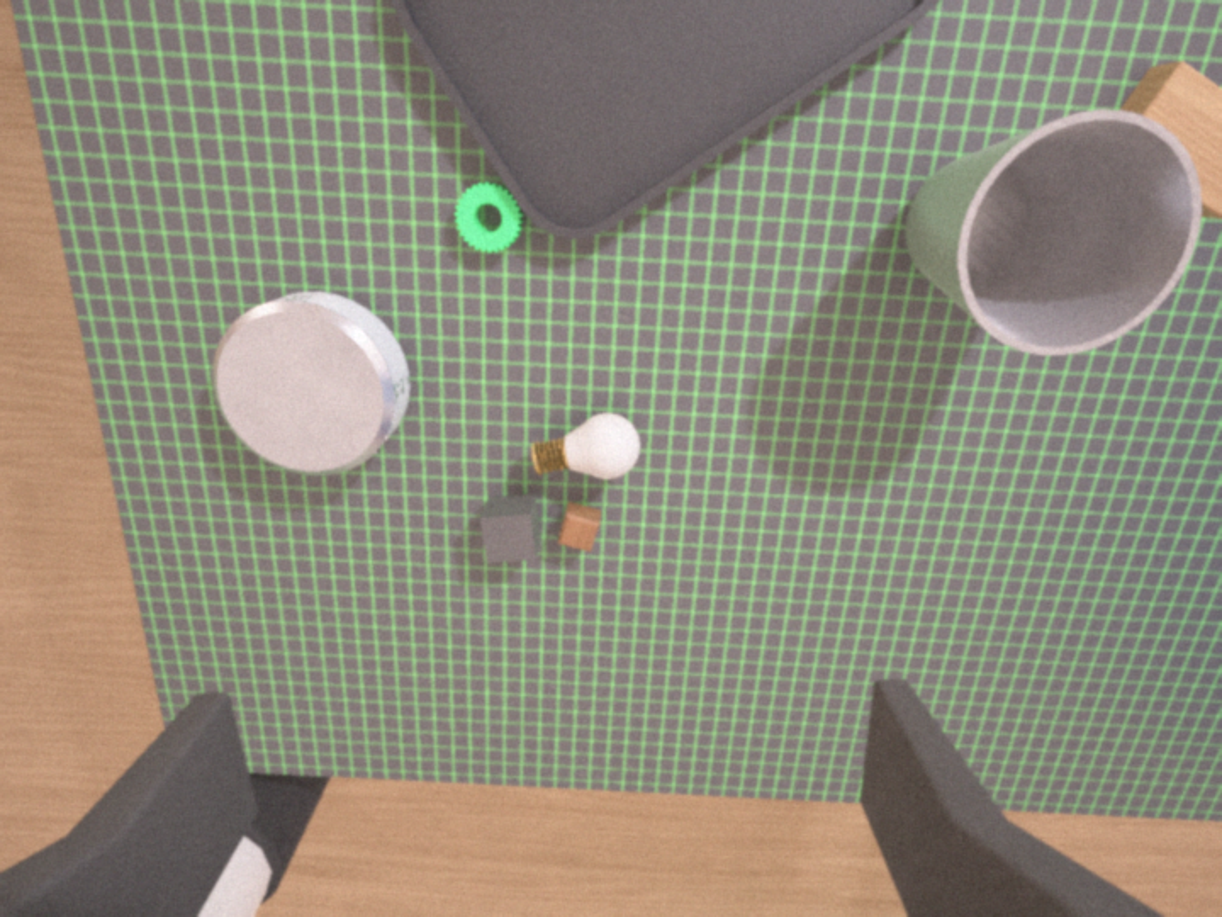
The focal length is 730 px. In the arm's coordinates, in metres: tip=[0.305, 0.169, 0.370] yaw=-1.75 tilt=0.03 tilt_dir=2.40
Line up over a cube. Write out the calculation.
Cube: at (511, 528)
Where the gripper would land: (600, 345)
Error right in the image ≈ -0.047 m
Error up in the image ≈ -0.089 m
Image right, in the arm's axes = (cos(yaw), sin(yaw)) = (cos(-1.75), sin(-1.75)) = (-0.178, -0.984)
Image up, in the arm's axes = (-sin(yaw), cos(yaw)) = (0.984, -0.178)
Move = error right · image right + error up · image up = -0.047 · (-0.178, -0.984) + (-0.089) · (0.984, -0.178) = (-0.079, 0.062) m
Target = tip + move = (0.305, 0.169) + (-0.079, 0.062) = (0.226, 0.231) m
Length of the move = √((-0.079)² + 0.062²) = 0.100 m
Lined up to begin with (within 0.02 m)? 0.100 ≥ 0.02, so no
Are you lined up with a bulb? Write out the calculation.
Bulb: at (591, 449)
Where the gripper would land: (600, 345)
Error right in the image ≈ -0.005 m
Error up in the image ≈ -0.045 m
Image right, in the arm's axes = (cos(yaw), sin(yaw)) = (cos(-1.75), sin(-1.75)) = (-0.178, -0.984)
Image up, in the arm's axes = (-sin(yaw), cos(yaw)) = (0.984, -0.178)
Move = error right · image right + error up · image up = -0.005 · (-0.178, -0.984) + (-0.045) · (0.984, -0.178) = (-0.043, 0.013) m
Target = tip + move = (0.305, 0.169) + (-0.043, 0.013) = (0.262, 0.182) m
Length of the move = √((-0.043)² + 0.013²) = 0.045 m
Lined up (within 0.02 m)? 0.045 ≥ 0.02, so no
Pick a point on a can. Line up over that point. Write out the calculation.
Can: at (311, 382)
Where the gripper would land: (600, 345)
Error right in the image ≈ -0.133 m
Error up in the image ≈ -0.008 m
Image right, in the arm's axes = (cos(yaw), sin(yaw)) = (cos(-1.75), sin(-1.75)) = (-0.178, -0.984)
Image up, in the arm's axes = (-sin(yaw), cos(yaw)) = (0.984, -0.178)
Move = error right · image right + error up · image up = -0.133 · (-0.178, -0.984) + (-0.008) · (0.984, -0.178) = (0.016, 0.132) m
Target = tip + move = (0.305, 0.169) + (0.016, 0.132) = (0.321, 0.301) m
Length of the move = √(0.016² + 0.132²) = 0.133 m
Lined up to begin with (within 0.02 m)? 0.133 ≥ 0.02, so no
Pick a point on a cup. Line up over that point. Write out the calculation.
Cup: at (1061, 230)
Where the gripper would land: (600, 345)
Error right in the image ≈ 0.203 m
Error up in the image ≈ 0.052 m
Image right, in the arm's axes = (cos(yaw), sin(yaw)) = (cos(-1.75), sin(-1.75)) = (-0.178, -0.984)
Image up, in the arm's axes = (-sin(yaw), cos(yaw)) = (0.984, -0.178)
Move = error right · image right + error up · image up = 0.203 · (-0.178, -0.984) + 0.052 · (0.984, -0.178) = (0.015, -0.209) m
Target = tip + move = (0.305, 0.169) + (0.015, -0.209) = (0.320, -0.040) m
Length of the move = √(0.015² + (-0.209)²) = 0.210 m
Lined up to begin with (within 0.02 m)? 0.210 ≥ 0.02, so no
